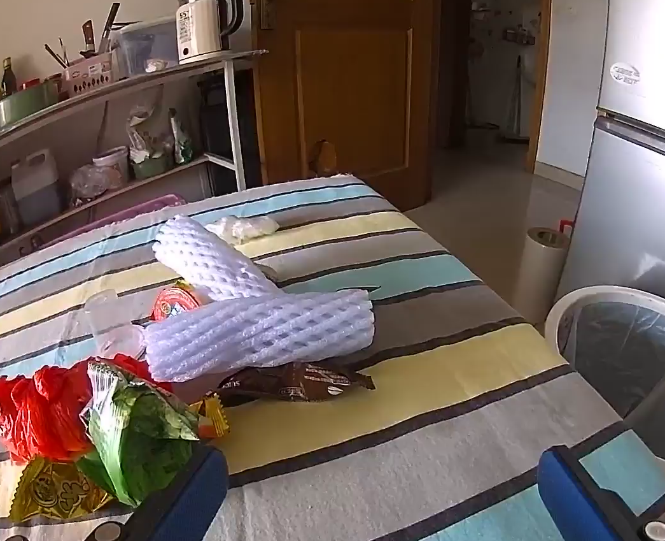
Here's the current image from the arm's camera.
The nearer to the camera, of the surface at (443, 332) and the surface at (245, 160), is the surface at (443, 332).
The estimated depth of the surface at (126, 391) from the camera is 0.13 meters.
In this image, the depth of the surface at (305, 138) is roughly 1.29 meters.
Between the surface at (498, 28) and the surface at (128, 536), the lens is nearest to the surface at (128, 536).
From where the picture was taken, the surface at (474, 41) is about 2.70 meters away.
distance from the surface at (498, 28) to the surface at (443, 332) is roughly 3.64 meters
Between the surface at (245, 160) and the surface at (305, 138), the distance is 0.21 meters.
